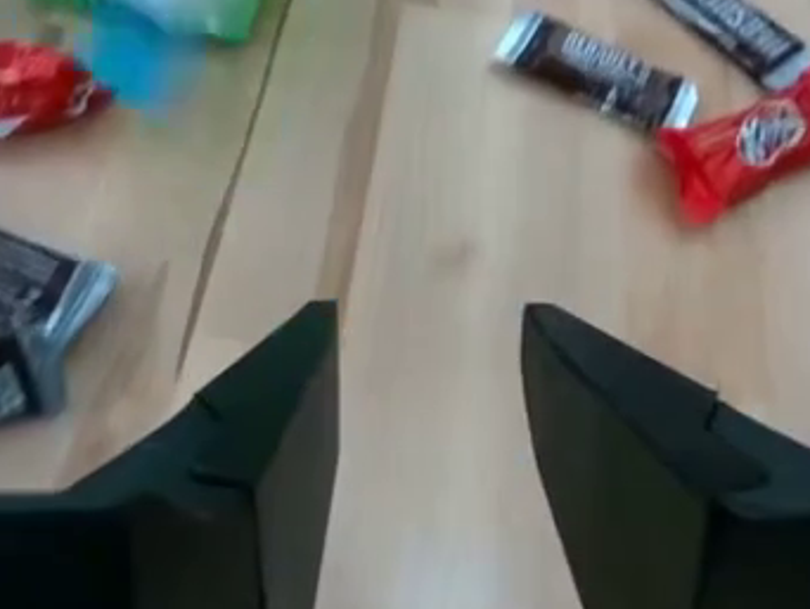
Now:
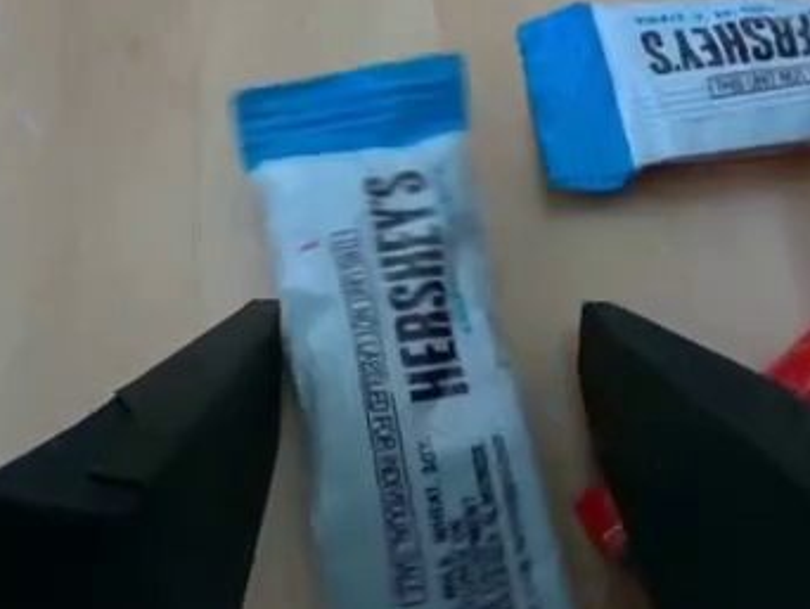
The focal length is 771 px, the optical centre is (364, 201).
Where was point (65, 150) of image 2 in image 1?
hidden
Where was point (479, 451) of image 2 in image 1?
out of view
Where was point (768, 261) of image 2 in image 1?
out of view
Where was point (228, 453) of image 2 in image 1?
on the gripper
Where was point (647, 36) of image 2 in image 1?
out of view
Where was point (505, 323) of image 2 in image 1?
out of view
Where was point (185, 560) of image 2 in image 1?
on the gripper
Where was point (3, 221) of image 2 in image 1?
[524, 512]
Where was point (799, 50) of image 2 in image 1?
out of view
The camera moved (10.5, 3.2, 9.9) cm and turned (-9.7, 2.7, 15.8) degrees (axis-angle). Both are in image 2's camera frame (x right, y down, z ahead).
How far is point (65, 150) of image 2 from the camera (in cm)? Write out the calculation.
In image 1: hidden, so can't triangulate
Depth ≈ 12.3 cm
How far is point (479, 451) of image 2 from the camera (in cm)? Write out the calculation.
In image 1: out of view, so can't triangulate
Depth ≈ 9.3 cm
